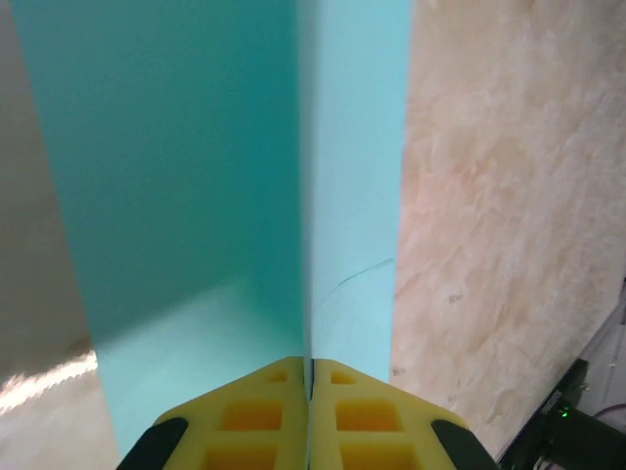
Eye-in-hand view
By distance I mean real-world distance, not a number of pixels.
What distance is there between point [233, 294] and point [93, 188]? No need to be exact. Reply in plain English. The 3D distance between point [233, 294] and point [93, 188] comes to 2 in.
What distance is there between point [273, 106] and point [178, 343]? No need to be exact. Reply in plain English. The 3D distance between point [273, 106] and point [178, 343] comes to 3 in.
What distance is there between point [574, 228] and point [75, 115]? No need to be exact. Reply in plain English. The 3D distance between point [574, 228] and point [75, 115] comes to 14 in.
